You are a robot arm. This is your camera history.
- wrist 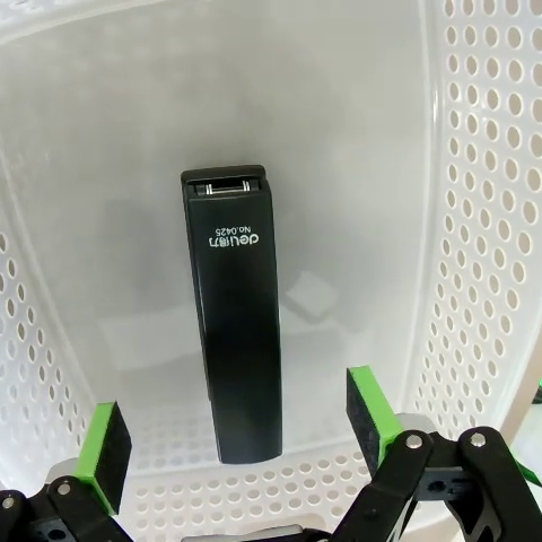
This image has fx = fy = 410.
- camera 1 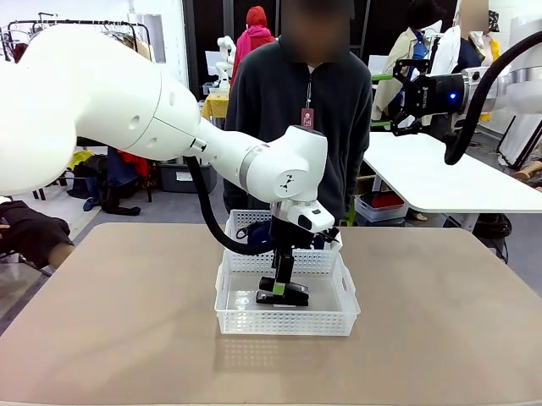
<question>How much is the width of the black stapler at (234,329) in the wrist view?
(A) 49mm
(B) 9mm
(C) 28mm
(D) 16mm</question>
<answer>(C)</answer>
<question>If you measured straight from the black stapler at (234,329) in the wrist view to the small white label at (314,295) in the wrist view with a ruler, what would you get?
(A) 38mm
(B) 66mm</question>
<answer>(B)</answer>
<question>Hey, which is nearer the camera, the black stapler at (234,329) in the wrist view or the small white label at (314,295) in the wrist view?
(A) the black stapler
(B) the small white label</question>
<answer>(A)</answer>
